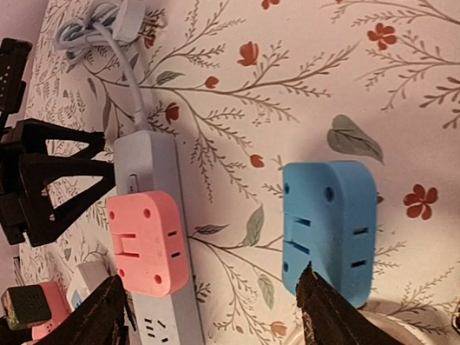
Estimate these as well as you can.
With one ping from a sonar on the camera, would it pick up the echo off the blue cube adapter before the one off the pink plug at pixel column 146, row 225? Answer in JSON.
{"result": "yes"}

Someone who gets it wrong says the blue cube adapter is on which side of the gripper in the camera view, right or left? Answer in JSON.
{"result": "left"}

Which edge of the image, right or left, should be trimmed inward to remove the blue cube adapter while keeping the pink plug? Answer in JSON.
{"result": "right"}

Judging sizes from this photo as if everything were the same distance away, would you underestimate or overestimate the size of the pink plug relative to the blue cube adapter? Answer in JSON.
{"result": "underestimate"}

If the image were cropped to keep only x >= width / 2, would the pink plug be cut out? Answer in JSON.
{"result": "yes"}

